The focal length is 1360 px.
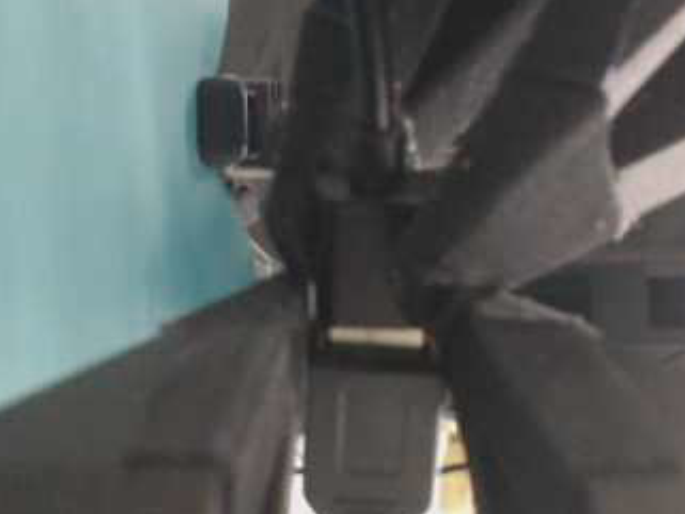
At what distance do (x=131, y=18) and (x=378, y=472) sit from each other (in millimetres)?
337

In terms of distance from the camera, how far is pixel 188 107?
51.4 centimetres

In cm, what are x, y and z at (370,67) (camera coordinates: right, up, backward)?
(0.3, 1.9, -13.4)

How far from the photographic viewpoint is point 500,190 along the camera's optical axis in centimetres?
12.7

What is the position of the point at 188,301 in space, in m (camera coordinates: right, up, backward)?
(-0.057, -0.017, -0.508)

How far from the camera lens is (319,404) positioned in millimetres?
159

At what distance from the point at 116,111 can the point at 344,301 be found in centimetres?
31.2

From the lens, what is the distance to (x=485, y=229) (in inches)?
5.01

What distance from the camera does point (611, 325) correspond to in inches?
19.64

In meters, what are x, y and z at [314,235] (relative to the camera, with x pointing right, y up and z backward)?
(-0.003, 0.002, -0.156)

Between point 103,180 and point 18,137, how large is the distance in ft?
0.182

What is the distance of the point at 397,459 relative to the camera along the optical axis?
0.524 ft

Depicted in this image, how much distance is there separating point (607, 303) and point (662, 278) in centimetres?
2.2

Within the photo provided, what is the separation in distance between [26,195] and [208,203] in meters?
0.142

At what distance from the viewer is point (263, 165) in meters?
0.542

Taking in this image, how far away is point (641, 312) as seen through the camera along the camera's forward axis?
497 mm

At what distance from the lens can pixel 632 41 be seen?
0.131m
